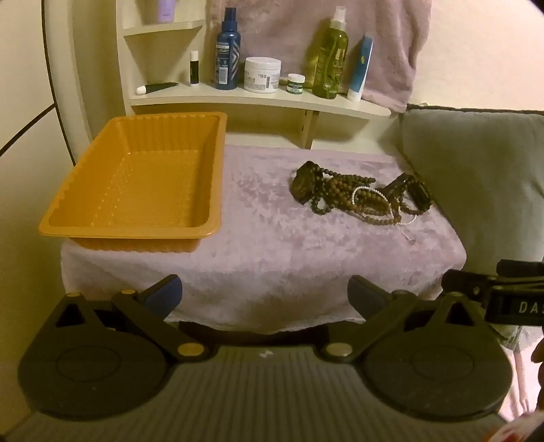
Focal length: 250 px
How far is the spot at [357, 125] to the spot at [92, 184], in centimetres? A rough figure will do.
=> Around 53 cm.
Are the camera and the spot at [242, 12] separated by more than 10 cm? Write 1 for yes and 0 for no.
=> 1
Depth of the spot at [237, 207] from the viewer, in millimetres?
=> 331 mm.
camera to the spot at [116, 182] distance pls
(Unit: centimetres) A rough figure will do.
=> That's 34 cm.
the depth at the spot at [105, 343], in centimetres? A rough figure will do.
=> Around 5 cm.
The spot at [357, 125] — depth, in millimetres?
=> 515 mm, roughly.
